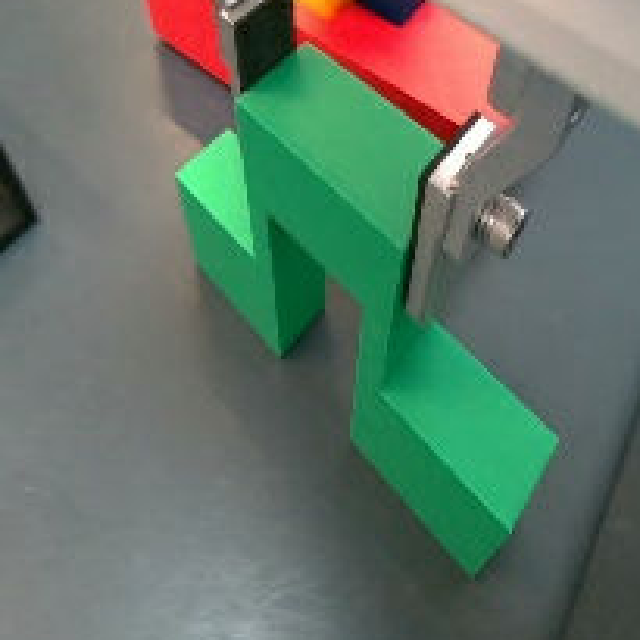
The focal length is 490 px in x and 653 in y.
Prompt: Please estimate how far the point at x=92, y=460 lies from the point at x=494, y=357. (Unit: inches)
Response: Estimated: 6.9 inches.

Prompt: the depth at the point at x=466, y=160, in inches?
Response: 4.2 inches or so.

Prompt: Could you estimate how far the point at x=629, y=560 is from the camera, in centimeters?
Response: Roughly 16.4 centimeters from the viewpoint.

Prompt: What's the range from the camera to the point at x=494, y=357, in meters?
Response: Its depth is about 0.219 meters.

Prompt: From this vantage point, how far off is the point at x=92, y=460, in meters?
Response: Maybe 0.197 meters.

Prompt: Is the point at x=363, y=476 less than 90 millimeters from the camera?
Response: no

